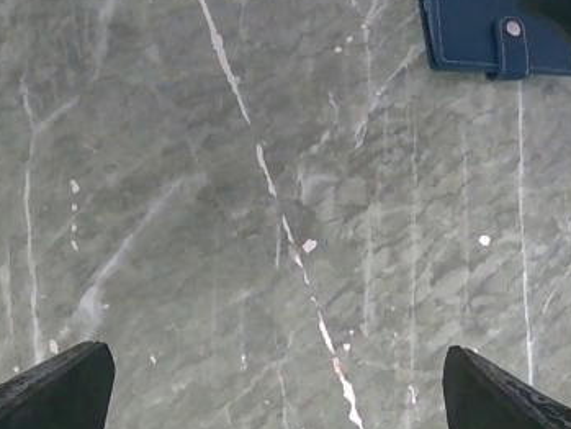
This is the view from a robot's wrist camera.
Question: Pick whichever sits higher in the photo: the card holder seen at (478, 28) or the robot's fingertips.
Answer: the card holder seen at (478, 28)

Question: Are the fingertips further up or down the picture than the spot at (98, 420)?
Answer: up

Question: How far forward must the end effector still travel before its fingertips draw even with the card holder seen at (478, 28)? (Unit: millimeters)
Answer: 293

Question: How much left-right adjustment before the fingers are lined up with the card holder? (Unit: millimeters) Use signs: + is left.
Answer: -104

